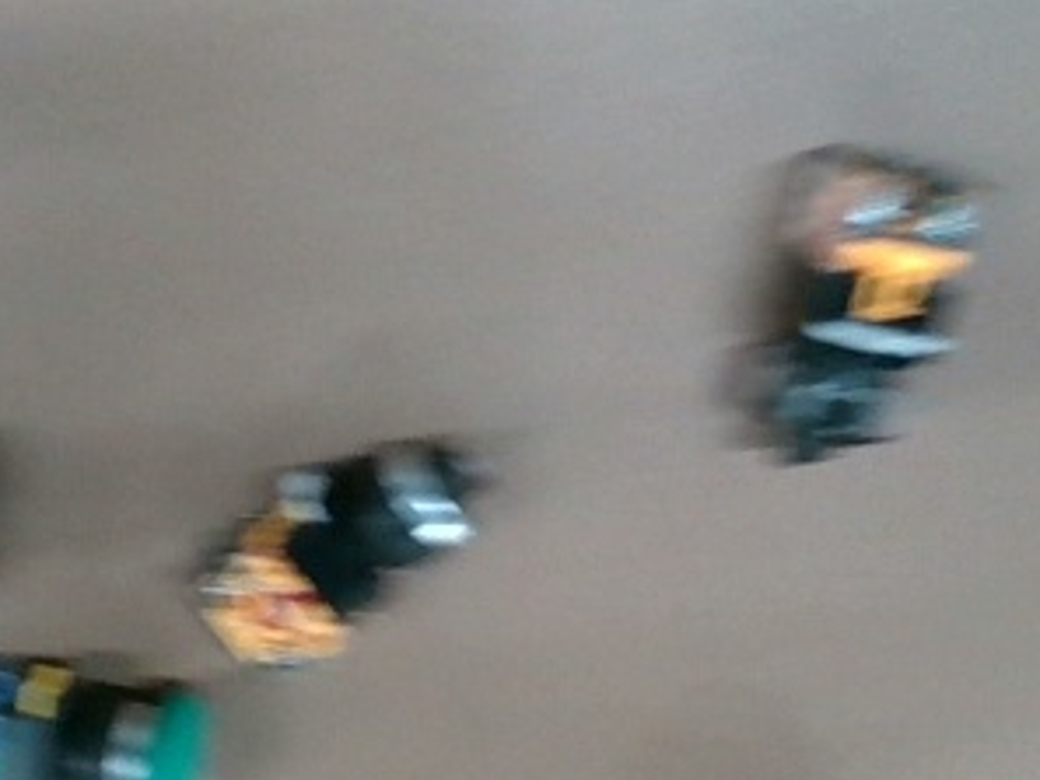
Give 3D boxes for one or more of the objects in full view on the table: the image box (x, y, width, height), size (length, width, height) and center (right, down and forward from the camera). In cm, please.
1. black toy figure: [760, 147, 217, 315]; [7.4, 3.5, 3.7]; [7.9, -2.0, 34.0] cm
2. black toy figure: [200, 441, 280, 224]; [7.6, 4.0, 2.8]; [-4.8, 3.7, 35.0] cm

